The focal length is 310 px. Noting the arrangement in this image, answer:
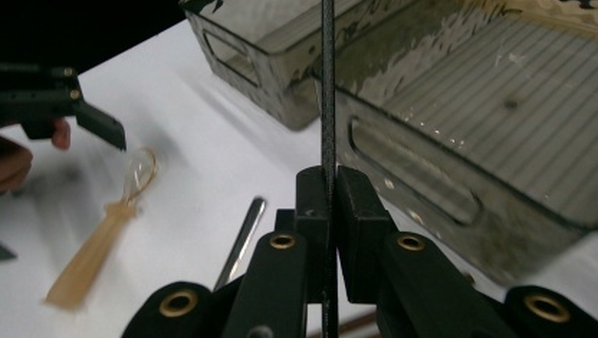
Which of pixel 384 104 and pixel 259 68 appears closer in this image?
pixel 259 68

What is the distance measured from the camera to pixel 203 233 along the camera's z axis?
0.224 metres

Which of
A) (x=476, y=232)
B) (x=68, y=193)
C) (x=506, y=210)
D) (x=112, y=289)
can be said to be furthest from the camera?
(x=68, y=193)

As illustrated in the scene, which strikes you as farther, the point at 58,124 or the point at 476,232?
the point at 58,124

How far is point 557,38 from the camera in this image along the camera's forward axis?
27.5cm

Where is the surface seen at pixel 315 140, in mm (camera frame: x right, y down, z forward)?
(14, -24, 257)

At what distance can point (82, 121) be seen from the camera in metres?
0.230

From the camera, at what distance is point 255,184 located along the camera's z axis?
9.52 inches

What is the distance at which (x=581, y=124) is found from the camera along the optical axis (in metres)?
0.218

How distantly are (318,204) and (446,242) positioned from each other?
0.452ft

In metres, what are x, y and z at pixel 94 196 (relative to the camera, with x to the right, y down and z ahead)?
(-0.177, 0.024, 0.267)

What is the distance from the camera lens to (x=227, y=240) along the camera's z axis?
0.713ft

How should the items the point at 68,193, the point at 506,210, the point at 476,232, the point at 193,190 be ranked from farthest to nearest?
the point at 68,193, the point at 193,190, the point at 476,232, the point at 506,210

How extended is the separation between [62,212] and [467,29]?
39.6 cm

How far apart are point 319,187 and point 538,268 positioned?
0.128 meters

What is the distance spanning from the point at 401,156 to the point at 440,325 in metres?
0.146

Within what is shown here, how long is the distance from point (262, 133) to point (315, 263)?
0.690ft

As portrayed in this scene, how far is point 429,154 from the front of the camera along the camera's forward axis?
0.477ft

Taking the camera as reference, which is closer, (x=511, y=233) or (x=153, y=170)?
(x=511, y=233)

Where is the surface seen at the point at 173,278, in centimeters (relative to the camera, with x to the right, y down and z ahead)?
(-8.4, 7.3, 20.8)

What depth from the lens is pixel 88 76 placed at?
1.288 ft

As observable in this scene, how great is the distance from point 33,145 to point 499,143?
1.438 ft

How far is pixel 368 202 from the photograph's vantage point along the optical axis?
7.8cm
